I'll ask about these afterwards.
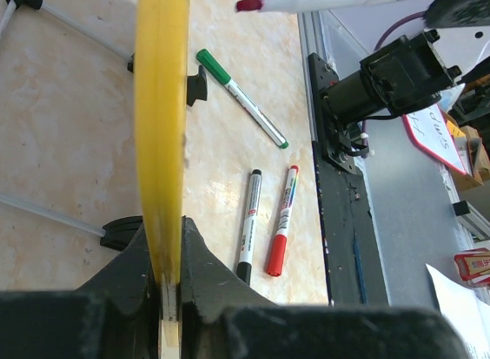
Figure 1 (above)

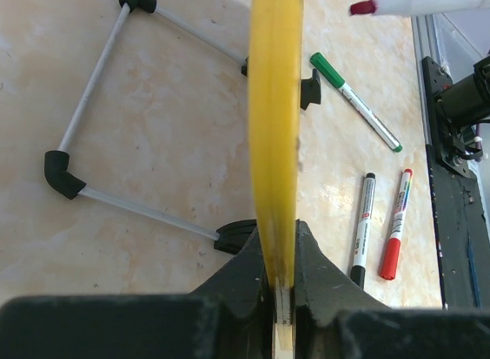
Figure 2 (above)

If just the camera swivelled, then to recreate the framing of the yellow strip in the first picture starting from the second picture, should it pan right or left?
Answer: right
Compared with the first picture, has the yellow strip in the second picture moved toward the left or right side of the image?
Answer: right
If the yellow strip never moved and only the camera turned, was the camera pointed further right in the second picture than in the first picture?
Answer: no
